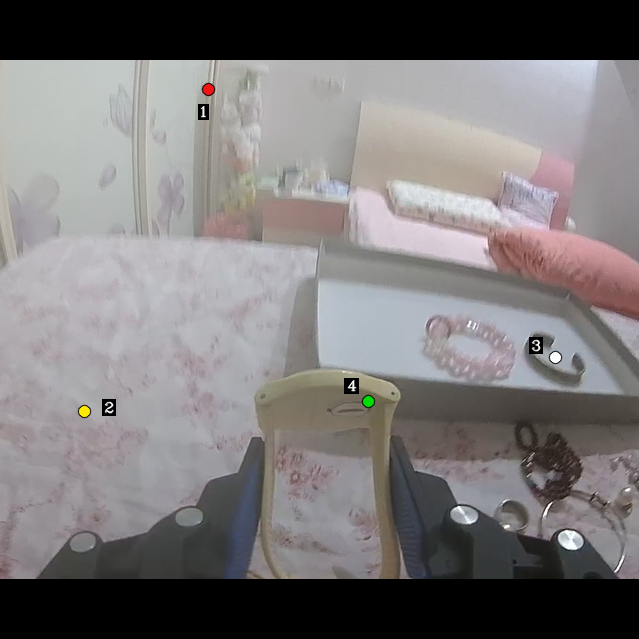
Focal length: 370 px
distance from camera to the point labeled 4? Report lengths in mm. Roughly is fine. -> 112
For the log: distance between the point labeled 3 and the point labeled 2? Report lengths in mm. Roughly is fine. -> 401
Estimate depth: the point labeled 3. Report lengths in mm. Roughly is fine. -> 308
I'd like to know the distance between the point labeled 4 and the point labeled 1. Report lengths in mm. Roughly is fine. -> 2276
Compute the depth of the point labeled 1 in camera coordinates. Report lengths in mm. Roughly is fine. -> 1782
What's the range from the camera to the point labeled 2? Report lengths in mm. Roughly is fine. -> 191
